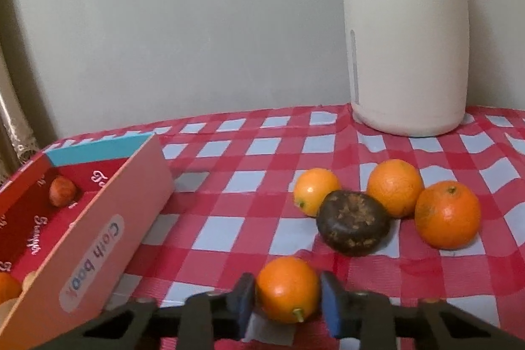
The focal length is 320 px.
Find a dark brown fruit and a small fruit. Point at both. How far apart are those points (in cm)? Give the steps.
Dark brown fruit: at (352, 223), depth ≈ 17.3 cm
Small fruit: at (448, 210), depth ≈ 15.8 cm
Gap in the image plane ≈ 5.3 cm
Depth gap = 17.3 - 15.8 = 1.5 cm
Straight-line distance = √(gap in the image plane² + depth gap²) = √(5.3² + 1.5²) = 5.5 cm
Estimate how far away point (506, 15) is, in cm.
27.6
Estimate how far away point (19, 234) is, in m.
0.233
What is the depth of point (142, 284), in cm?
18.8
